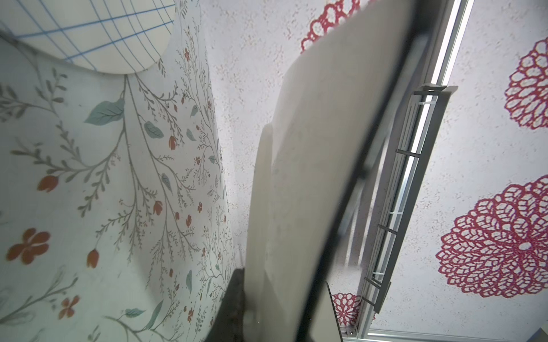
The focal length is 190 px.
Can you see whether point x=205, y=238 or point x=180, y=194 is farther from the camera? -> Point x=205, y=238
Please report the distance between the lens and point x=163, y=295. Report lengths in centimeters. -> 21.4 cm
What is the true 3D distance from point x=163, y=295 to point x=414, y=165 in centimeters? -> 40.5 cm
closer one? point x=327, y=327 / point x=414, y=165 -> Point x=327, y=327
What depth does the camera see point x=412, y=151 at in centimeters? -> 31.4 cm
What is the distance between the camera and point x=197, y=45 in centimeters? -> 30.7 cm
What is the distance between point x=180, y=194 and point x=197, y=45, measured point to point in centimeters? -> 22.4 cm
